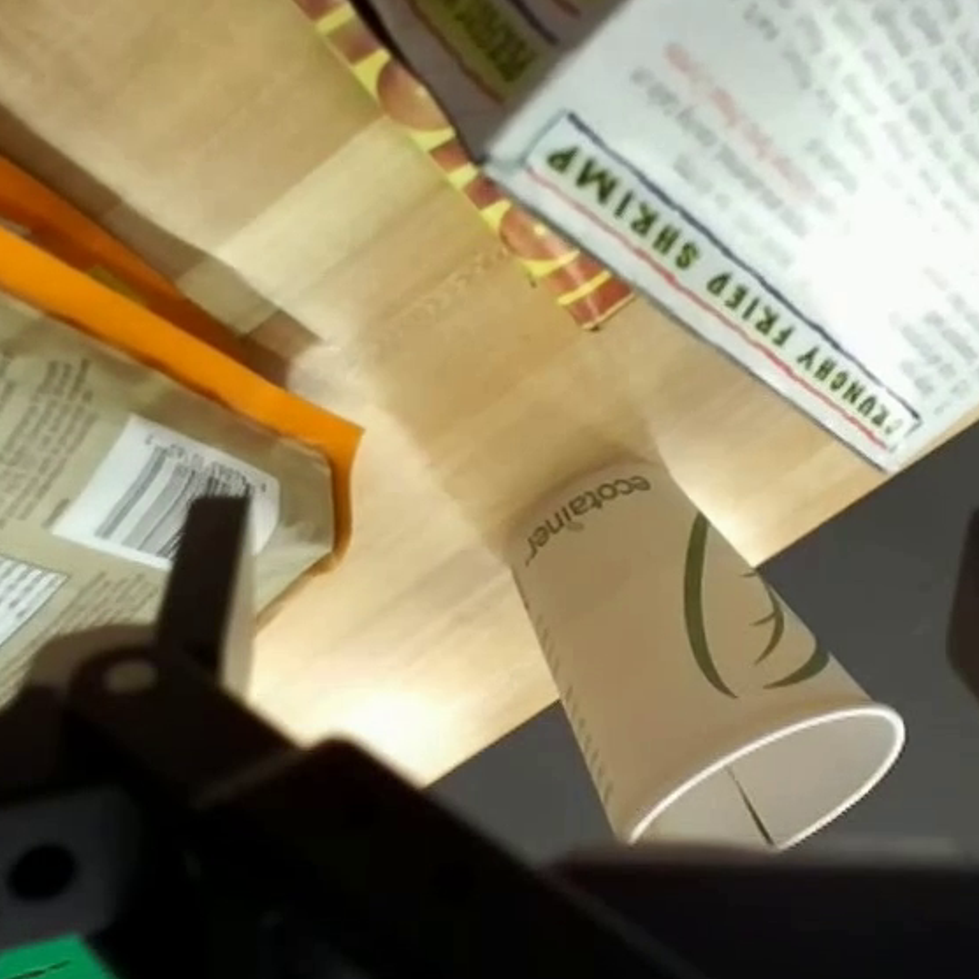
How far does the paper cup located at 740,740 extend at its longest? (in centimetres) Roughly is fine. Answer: ~13 centimetres
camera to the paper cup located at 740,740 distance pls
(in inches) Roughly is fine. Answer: ~13 inches
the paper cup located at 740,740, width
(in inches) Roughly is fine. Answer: ~3 inches
